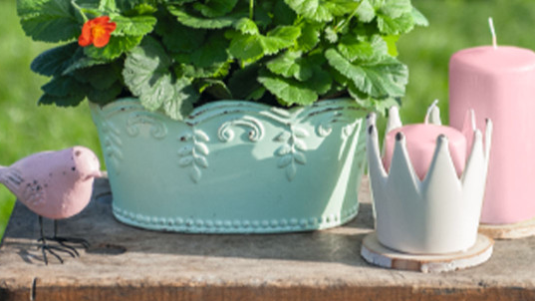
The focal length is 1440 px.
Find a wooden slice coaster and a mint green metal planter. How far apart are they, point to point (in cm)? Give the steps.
Wooden slice coaster: pixel (424, 259), depth: about 123.8 cm
Mint green metal planter: pixel (234, 166), depth: about 132.5 cm
Offset in the image plane: about 18.0 cm
Depth offset = 132.5 - 123.8 = 8.7 cm
Total distance = sqrt(offset in the image plane^2 + depth offset^2) = sqrt(18.0^2 + 8.7^2) = 20.0 cm
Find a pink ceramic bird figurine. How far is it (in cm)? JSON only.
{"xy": [50, 185], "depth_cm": 130.1}
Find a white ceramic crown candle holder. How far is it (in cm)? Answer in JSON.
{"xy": [432, 193], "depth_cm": 122.5}
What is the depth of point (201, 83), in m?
1.33
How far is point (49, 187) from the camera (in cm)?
130.1
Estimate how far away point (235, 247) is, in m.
1.31
